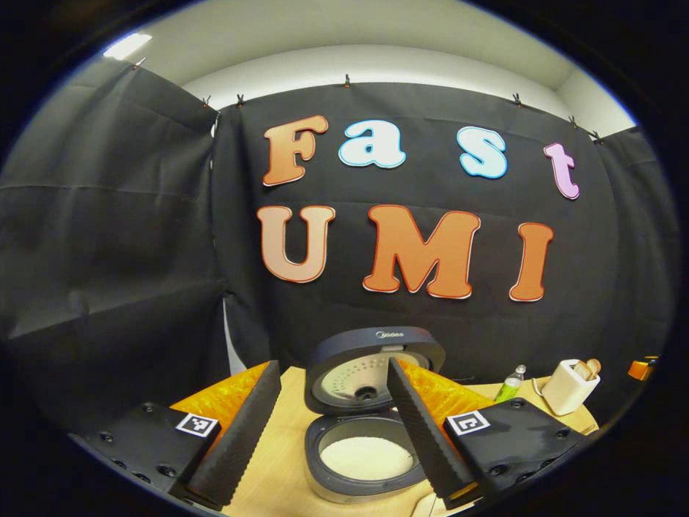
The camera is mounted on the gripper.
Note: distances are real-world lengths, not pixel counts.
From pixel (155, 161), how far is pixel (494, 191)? 48.5 inches
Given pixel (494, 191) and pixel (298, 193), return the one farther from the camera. Pixel (298, 193)
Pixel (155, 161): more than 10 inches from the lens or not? Yes
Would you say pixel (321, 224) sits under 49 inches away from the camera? Yes
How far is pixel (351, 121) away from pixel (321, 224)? 19.1 inches
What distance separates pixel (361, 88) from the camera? 29.3 inches
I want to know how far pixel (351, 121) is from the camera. 30.2 inches
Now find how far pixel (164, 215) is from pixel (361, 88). 38.7 inches
